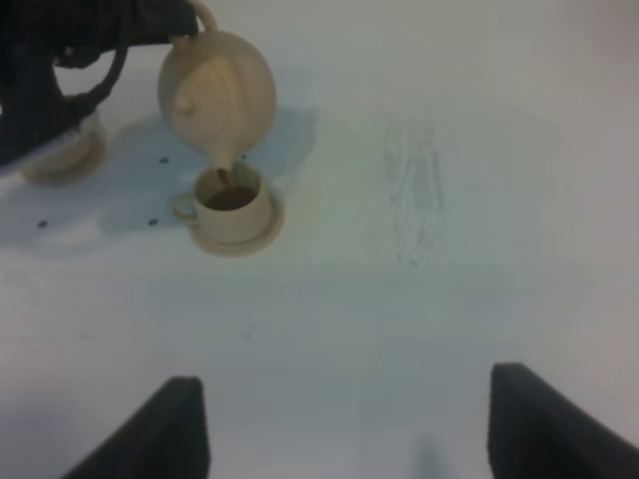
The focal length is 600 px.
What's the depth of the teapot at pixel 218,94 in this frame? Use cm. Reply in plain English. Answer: Its depth is about 37.5 cm.
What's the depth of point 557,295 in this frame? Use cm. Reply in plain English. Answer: Its depth is about 41.1 cm.
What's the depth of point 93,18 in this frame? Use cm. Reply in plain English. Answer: Its depth is about 33.8 cm.
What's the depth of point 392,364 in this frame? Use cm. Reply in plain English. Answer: Its depth is about 38.5 cm.
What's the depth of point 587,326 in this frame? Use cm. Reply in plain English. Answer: Its depth is about 39.4 cm.
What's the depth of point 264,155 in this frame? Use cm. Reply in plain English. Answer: Its depth is about 52.4 cm.
